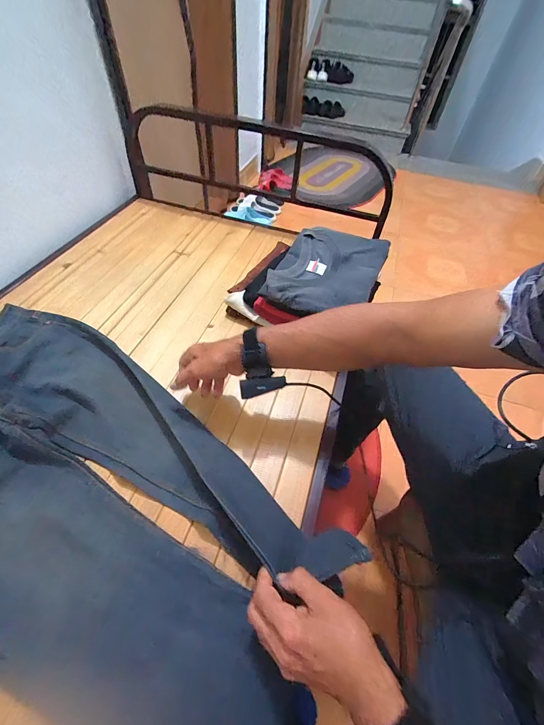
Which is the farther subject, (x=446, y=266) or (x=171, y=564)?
(x=446, y=266)

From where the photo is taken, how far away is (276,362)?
451 mm

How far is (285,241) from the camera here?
88.5 cm

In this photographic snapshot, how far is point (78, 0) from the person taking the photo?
2.238 feet

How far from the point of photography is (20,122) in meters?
0.735

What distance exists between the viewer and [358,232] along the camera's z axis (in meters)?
1.879

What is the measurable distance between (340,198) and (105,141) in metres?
1.770

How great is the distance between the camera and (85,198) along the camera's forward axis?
90.6 cm

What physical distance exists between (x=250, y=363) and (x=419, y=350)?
0.223 meters

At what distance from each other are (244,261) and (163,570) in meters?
0.717

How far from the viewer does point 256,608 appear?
326 mm

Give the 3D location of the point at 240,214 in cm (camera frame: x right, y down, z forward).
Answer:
(-17.1, -81.0, 167.3)

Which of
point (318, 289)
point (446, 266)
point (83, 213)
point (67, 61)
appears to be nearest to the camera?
point (318, 289)

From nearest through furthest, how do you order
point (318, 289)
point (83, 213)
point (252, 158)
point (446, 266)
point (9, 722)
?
1. point (9, 722)
2. point (318, 289)
3. point (83, 213)
4. point (446, 266)
5. point (252, 158)

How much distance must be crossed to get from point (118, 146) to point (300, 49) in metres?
1.956

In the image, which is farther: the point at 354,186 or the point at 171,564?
the point at 354,186

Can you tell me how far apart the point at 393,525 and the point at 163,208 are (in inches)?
43.76

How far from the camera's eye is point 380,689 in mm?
262

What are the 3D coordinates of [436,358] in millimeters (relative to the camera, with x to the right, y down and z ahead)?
(192, -4, 355)

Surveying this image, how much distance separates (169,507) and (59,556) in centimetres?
14.4

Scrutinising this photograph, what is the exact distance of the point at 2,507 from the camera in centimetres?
42.7

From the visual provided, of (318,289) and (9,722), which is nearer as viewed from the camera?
(9,722)

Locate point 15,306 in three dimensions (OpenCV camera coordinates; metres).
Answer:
(-0.547, -0.119, 0.651)
